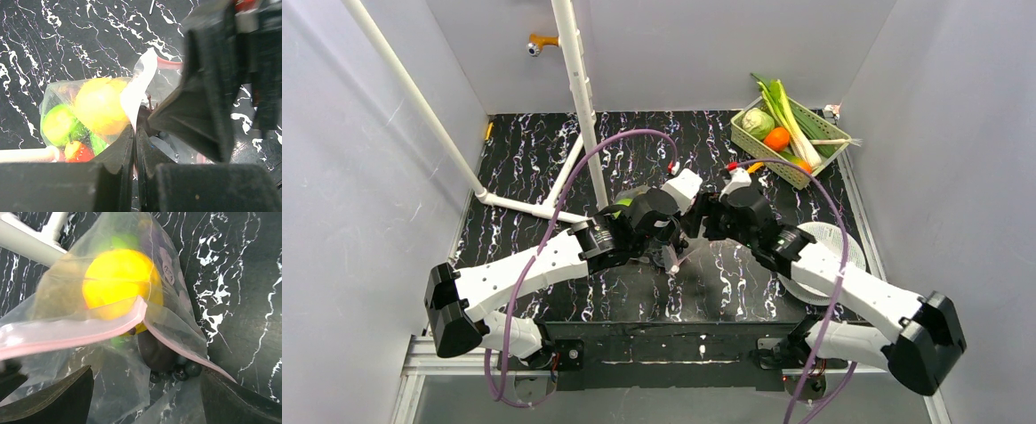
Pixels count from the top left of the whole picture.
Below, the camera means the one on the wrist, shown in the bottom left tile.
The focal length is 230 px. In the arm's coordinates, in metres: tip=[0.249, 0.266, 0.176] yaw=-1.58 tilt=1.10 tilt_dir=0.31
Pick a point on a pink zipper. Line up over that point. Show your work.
Pink zipper: at (63, 336)
Going straight down, the gripper lands at: (214, 371)
Offset right in the picture: about -0.003 m
Offset up in the picture: about 0.014 m
Picture right, in the arm's axes = (cos(yaw), sin(yaw)) = (cos(-1.58), sin(-1.58)) = (-0.009, -1.000)
Picture up, in the arm's axes = (-sin(yaw), cos(yaw)) = (1.000, -0.009)
Move = offset right * picture right + offset up * picture up = -0.003 * (-0.009, -1.000) + 0.014 * (1.000, -0.009) = (0.014, 0.003) m
New position = tip + move = (0.249, 0.266) + (0.014, 0.003) = (0.263, 0.269) m
Length of the move = sqrt(0.014^2 + 0.003^2) = 0.014 m
Already lined up (within 0.02 m)? 0.014 < 0.02, so yes
